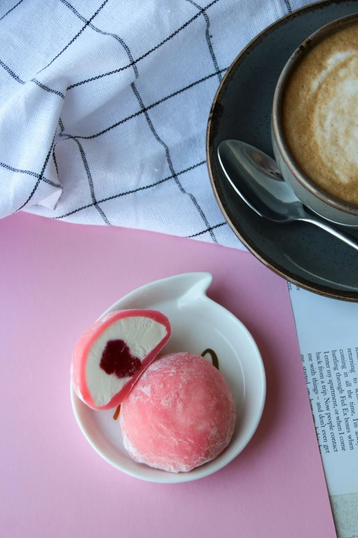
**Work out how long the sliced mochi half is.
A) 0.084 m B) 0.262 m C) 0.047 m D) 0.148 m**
C)

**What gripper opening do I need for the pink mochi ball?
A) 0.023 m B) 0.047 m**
B)

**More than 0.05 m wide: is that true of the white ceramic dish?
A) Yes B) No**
A)

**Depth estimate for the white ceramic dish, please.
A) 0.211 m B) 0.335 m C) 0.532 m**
B)

